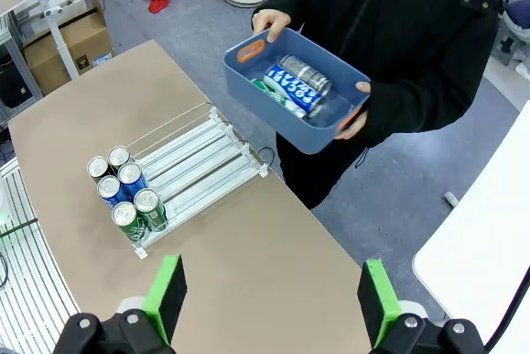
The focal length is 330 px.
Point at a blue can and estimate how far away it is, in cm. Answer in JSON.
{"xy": [132, 177], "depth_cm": 65.5}
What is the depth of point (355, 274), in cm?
73.9
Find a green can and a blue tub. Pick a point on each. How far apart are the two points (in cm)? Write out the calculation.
Green can: at (148, 203), depth ≈ 63.3 cm
Blue tub: at (250, 60), depth ≈ 69.8 cm
Gap in the image plane ≈ 37.0 cm
Depth gap = 69.8 - 63.3 = 6.5 cm
Total distance = √(gap in the image plane² + depth gap²) = √(37.0² + 6.5²) = 37.6 cm
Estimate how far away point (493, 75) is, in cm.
263.9
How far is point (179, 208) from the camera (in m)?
0.776
